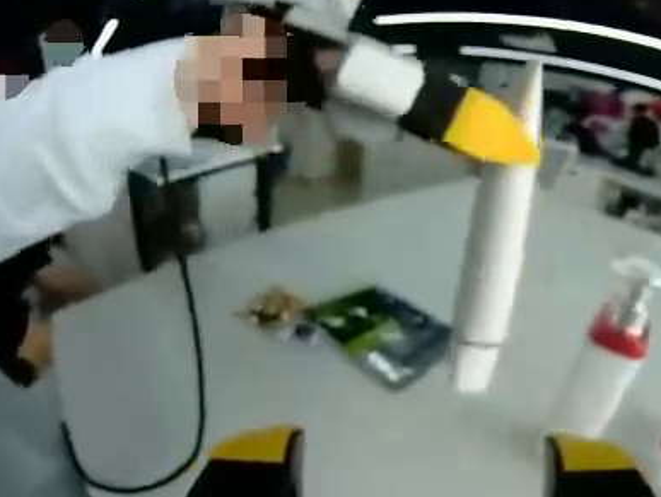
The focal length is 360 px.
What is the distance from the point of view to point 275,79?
161mm

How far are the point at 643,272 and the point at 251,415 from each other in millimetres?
295

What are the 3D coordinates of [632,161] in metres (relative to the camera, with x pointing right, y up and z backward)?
(2.763, 0.900, -2.475)

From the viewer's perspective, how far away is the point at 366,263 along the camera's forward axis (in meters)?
0.52

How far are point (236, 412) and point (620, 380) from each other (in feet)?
0.92

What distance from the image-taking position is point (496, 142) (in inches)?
5.65

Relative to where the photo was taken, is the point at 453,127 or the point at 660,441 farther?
the point at 660,441

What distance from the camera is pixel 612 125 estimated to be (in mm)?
2528

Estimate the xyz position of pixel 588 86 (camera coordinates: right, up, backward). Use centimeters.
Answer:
(234.1, 164.4, -258.4)

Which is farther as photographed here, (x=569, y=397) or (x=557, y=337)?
(x=557, y=337)

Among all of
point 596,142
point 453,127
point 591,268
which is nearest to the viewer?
point 453,127

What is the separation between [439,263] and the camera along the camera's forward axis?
0.52m

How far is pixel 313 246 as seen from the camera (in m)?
0.58

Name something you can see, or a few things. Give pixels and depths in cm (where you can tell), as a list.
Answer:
- upright white pump bottle (608,354): 15.0 cm
- green packet (388,333): 36.2 cm
- black cable (200,378)
- white table (369,491): 20.4 cm

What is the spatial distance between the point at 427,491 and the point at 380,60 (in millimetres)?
251

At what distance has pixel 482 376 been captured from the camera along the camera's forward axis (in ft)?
0.59

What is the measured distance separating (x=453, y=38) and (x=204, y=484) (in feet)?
13.71

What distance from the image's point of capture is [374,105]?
137 mm
